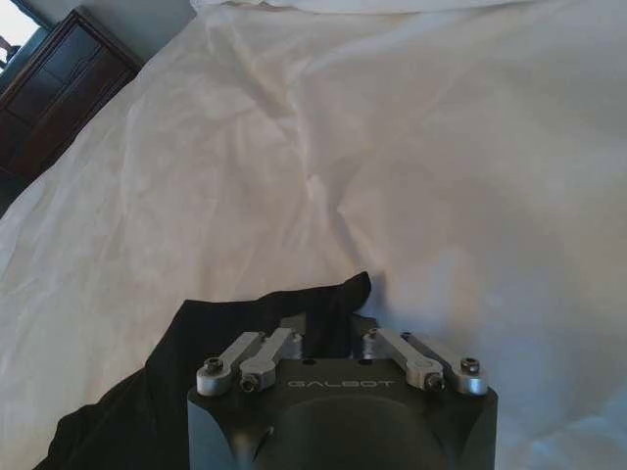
### Less than 1 ft from the camera: is that where the black sleeve seen at <294, 304> is? (Y/N)
Y.

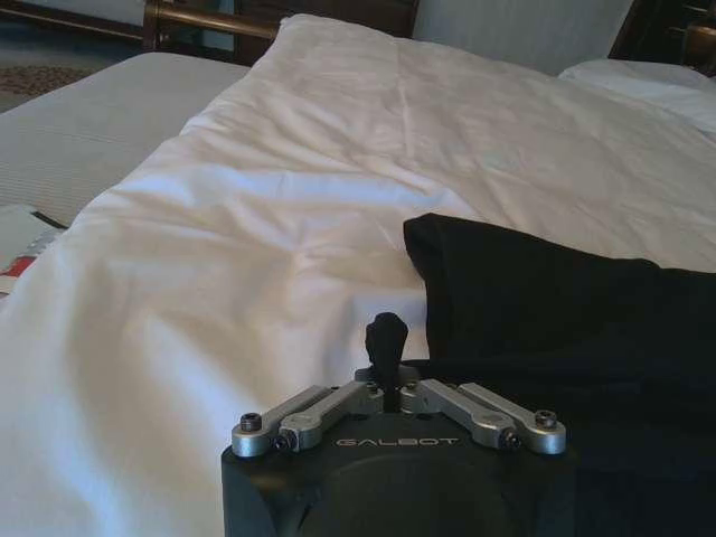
### Less than 0.43 ft from the camera: is that where the shirt seen at <559, 324> is? (Y/N)
N.

